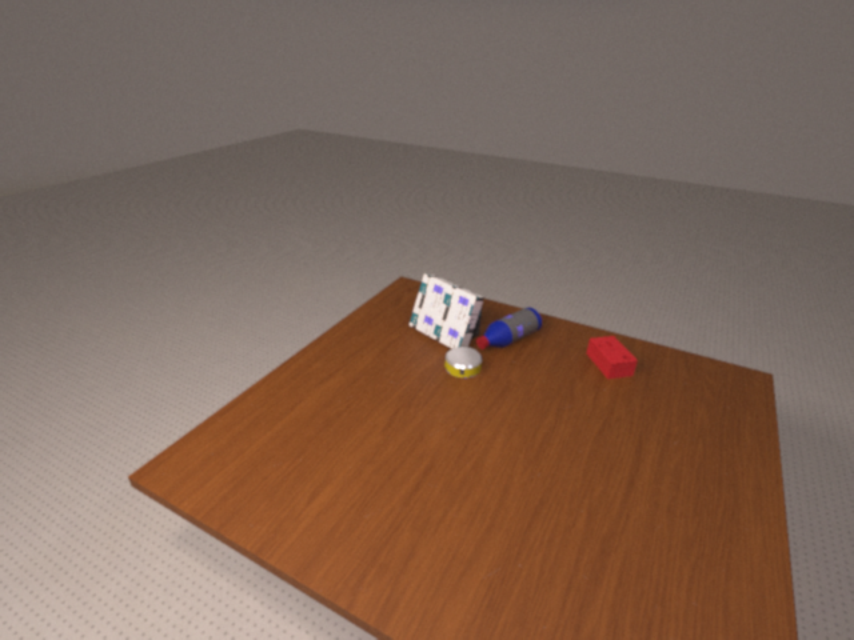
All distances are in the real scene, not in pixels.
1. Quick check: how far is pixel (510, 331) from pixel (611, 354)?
About 9.4 inches.
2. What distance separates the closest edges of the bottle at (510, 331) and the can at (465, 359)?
About 1.1 inches.
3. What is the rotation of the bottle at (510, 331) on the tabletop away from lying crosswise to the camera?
About 39°.
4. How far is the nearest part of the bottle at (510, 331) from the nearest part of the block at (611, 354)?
About 5.0 inches.
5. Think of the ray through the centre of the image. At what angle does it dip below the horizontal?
About 31°.
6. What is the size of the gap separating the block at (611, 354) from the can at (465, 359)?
About 10.9 inches.
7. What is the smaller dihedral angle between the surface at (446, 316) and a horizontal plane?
About 68°.
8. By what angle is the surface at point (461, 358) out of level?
About 1°.
